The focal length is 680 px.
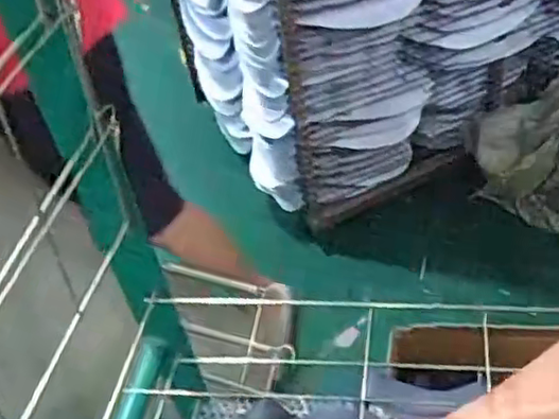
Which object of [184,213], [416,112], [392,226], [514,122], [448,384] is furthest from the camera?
[392,226]

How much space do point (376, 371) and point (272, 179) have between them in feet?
3.412

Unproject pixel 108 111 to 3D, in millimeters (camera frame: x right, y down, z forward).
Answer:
(-126, -74, 533)

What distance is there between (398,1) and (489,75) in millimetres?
404

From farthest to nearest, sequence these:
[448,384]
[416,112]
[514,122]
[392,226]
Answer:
1. [392,226]
2. [416,112]
3. [514,122]
4. [448,384]

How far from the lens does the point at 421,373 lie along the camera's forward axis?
0.696 metres

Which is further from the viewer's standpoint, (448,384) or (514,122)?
(514,122)

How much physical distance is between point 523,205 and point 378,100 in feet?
1.568

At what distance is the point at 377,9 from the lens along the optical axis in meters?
1.452

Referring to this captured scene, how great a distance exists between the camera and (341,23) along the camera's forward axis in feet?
4.708

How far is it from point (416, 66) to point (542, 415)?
134.7 cm

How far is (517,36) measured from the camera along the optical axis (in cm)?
167.3

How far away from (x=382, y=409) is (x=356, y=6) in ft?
3.232

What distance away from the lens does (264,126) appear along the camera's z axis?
1.622m

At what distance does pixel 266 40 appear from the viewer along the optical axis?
1473mm

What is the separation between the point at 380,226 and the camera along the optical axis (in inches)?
73.53

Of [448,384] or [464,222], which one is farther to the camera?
[464,222]

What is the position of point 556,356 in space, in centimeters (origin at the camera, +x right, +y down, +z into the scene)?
(15.2, 8.1, 35.9)

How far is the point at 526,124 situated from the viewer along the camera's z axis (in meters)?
1.511

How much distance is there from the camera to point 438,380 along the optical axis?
0.686 metres

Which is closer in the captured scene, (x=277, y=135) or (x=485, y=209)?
(x=277, y=135)

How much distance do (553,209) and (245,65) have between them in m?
0.864

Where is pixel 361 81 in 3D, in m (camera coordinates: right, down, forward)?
(0.192, -0.301, 1.565)
